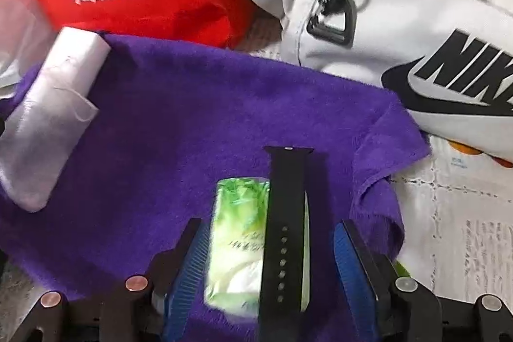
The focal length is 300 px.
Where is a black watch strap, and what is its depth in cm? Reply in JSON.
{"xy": [282, 257], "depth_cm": 14.9}
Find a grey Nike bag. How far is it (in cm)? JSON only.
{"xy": [436, 22], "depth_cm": 15.1}
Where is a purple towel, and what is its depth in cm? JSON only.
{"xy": [187, 129], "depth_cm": 22.9}
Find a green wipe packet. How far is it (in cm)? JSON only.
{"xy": [238, 237], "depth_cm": 15.5}
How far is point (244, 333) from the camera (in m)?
0.14
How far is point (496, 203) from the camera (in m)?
0.19
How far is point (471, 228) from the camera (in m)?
0.18
